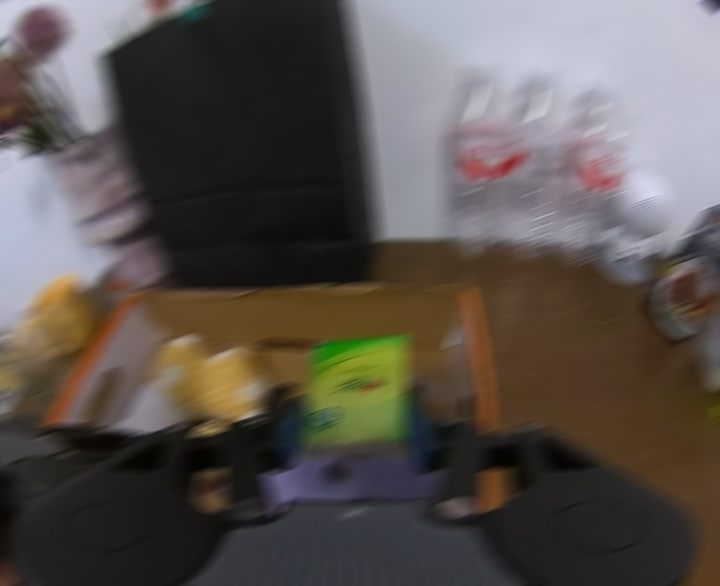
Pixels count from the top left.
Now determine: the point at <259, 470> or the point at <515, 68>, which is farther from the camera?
That's the point at <515, 68>.
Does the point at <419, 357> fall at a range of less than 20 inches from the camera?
yes
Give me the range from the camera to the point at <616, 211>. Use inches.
Looks like 13 inches.
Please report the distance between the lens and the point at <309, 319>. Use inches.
Approximately 12 inches.
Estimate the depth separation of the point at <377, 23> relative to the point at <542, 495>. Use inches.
It's 9 inches farther away.
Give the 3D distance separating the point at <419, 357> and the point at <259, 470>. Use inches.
About 10 inches.
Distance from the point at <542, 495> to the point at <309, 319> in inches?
About 11 inches, straight-line.
